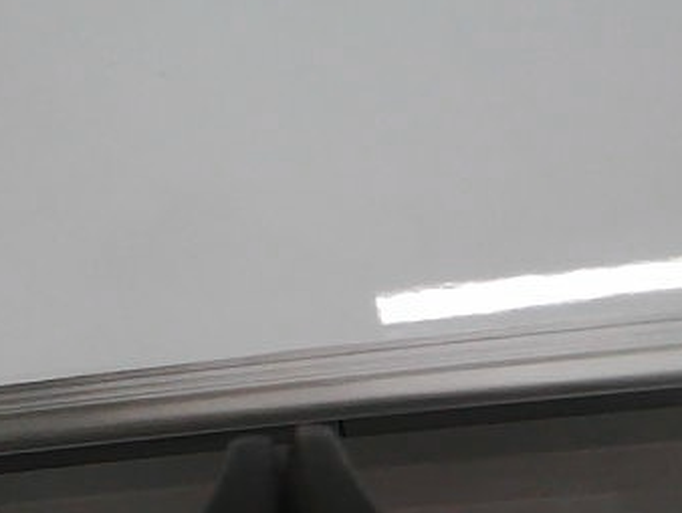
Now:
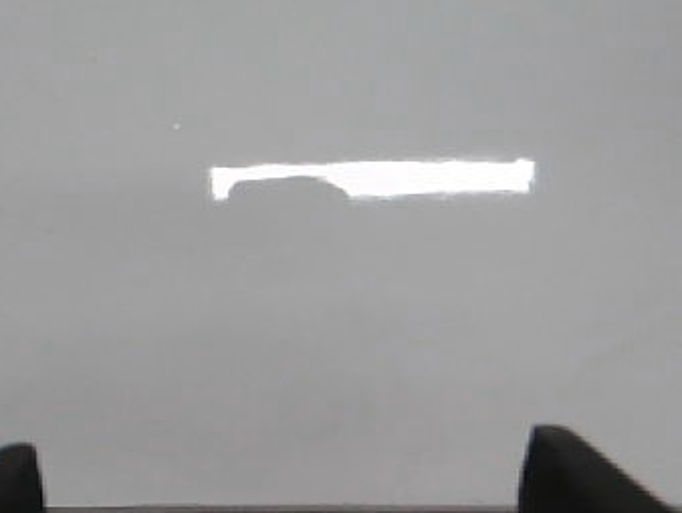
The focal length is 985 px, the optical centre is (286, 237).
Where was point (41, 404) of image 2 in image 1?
[168, 254]
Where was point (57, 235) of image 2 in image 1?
[172, 74]
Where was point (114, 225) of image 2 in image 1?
[228, 55]
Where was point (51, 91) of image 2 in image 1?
out of view
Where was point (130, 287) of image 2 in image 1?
[250, 118]
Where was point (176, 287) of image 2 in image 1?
[299, 111]
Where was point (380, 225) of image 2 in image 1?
[515, 10]
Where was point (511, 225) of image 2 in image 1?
out of view
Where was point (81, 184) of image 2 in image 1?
[192, 19]
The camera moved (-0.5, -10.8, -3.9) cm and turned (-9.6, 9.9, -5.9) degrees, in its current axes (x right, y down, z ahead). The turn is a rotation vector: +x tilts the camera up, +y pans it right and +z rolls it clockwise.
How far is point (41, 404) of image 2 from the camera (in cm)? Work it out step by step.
Same point in image 1: (168, 254)
Lens distortion: small
Without the rotation = (168, 254) rotated by (9.6, -9.9, 5.9) degrees = (-5, 63)
Shift in y = 63 - 404 = -341 px
Pixels from centre = 63 - 237 = -174 px
Depth = (focal length × move down - pixels from centre × move ahead) / shift = (985 × (-10.8) - (-174) × (-3.9)) / (-341) = (-10638 - 678.6) / (-341) = -11316.6 / (-341) = 33.2 cm
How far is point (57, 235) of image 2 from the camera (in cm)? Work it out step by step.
Same point in image 1: (172, 74)
Lens distortion: small
Without the rotation = (172, 74) rotated by (9.6, -9.9, 5.9) degrees = (13, -133)
Shift in y = -133 - 235 = -368 px
Pixels from centre = -133 - 237 = -370 px
Depth = (focal length × move down - pixels from centre × move ahead) / shift = (985 × (-10.8) - (-370) × (-3.9)) / (-368) = (-10638 - 1443) / (-368) = -12081 / (-368) = 32.8 cm
